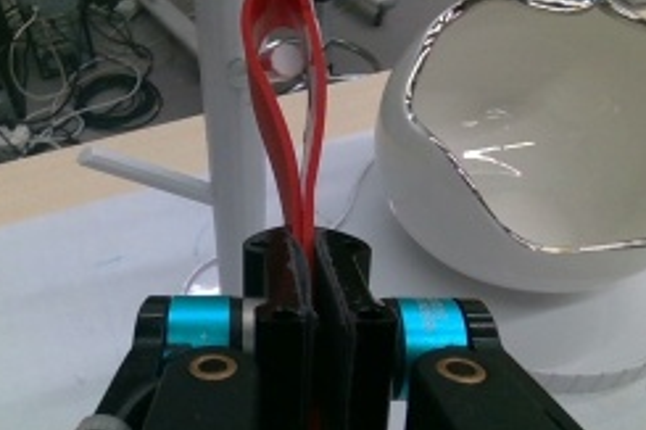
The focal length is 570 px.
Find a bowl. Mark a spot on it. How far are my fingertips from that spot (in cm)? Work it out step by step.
Where the fingertips would meet: pixel (294, 288), depth ≈ 11.4 cm
Bowl: pixel (557, 133), depth ≈ 28.0 cm
Forward = object depth − fingertip depth = 28.0 − 11.4 = 16.6 cm
Right of the fingertips ≈ 14.4 cm
Down from the fingertips ≈ -6.5 cm
Distance = √(forward² + right² + down²) = √(16.6² + 14.4² + (-6.5)²) = 22.9 cm
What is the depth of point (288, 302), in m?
0.084
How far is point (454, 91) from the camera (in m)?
0.273
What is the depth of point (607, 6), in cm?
23.4
